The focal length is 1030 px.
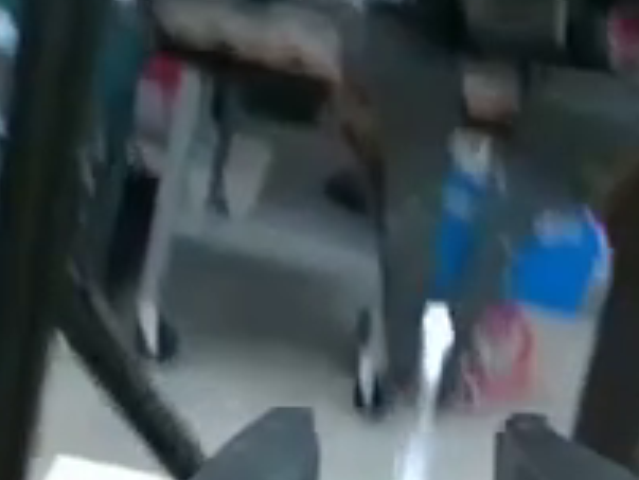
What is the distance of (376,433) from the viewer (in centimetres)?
244.9

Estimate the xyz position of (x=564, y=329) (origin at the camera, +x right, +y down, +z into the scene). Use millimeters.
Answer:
(728, 267, 3060)

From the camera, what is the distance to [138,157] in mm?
2689

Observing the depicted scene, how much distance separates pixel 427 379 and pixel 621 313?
32.2 cm

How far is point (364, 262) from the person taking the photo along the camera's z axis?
8.290ft

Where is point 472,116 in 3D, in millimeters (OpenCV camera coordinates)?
(36, -29, 244)

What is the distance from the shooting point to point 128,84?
2382 mm

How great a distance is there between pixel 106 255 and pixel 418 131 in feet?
7.879

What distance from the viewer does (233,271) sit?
317.5 cm

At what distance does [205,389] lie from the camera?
2456 millimetres

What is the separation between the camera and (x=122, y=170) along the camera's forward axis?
2492 millimetres

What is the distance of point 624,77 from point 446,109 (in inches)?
1.81

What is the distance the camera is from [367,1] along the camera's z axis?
24.8cm

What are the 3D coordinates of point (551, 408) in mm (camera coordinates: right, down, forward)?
(644, 470, 2848)

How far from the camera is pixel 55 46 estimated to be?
0.500 metres
